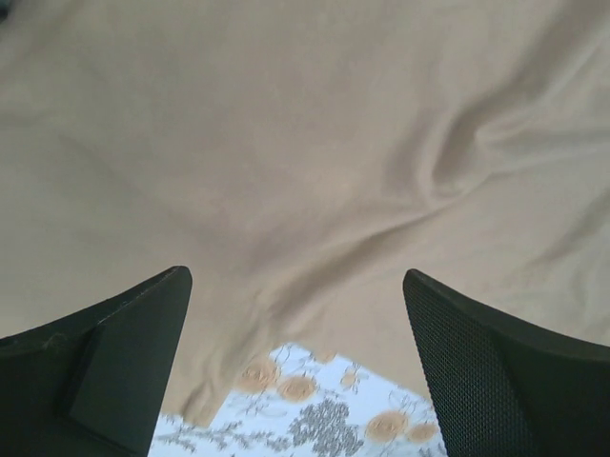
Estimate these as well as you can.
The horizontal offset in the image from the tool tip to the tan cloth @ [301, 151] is 0.3 centimeters right.
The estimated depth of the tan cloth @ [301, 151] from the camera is 21.8 centimeters.
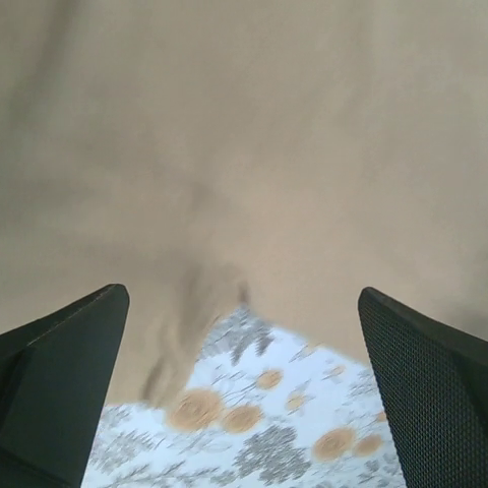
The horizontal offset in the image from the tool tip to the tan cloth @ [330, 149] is 5.0 centimeters right.
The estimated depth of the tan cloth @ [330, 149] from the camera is 22.5 centimeters.
